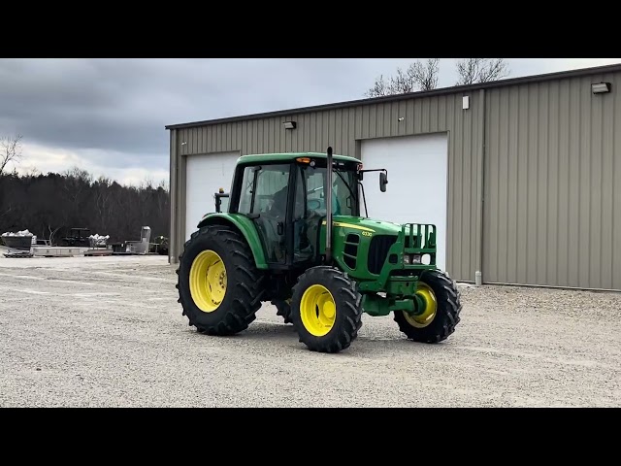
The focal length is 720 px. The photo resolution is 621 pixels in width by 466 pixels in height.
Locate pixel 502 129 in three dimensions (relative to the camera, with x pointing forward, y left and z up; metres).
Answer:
(16.78, -4.49, 2.42)

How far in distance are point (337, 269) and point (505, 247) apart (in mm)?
9232

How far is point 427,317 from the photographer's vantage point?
9.25m

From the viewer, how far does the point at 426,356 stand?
8.17m

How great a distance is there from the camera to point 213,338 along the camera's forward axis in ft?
30.4

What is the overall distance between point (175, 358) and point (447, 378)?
9.41 feet

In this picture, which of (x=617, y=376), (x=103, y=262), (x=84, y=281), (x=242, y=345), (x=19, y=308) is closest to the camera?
(x=617, y=376)

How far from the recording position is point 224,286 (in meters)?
9.74

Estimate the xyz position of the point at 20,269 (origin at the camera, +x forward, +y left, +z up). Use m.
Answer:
(22.25, 8.99, -1.13)

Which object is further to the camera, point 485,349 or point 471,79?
point 471,79

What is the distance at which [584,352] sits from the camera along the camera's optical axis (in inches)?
342

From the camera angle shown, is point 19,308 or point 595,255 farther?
point 595,255

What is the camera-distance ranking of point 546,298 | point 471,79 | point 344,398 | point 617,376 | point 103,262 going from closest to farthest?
point 344,398 → point 617,376 → point 546,298 → point 103,262 → point 471,79

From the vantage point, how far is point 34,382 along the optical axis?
249 inches

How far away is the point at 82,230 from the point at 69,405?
137 feet

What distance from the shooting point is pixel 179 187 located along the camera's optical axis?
24.6m

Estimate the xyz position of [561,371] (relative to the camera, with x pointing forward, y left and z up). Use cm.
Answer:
(739, -258, -142)

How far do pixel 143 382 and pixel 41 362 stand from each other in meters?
1.52

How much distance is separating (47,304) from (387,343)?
6587 millimetres

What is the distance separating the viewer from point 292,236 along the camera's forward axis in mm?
9062

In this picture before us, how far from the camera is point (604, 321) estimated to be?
1197cm

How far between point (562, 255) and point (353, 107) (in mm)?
7200

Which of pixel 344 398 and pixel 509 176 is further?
pixel 509 176
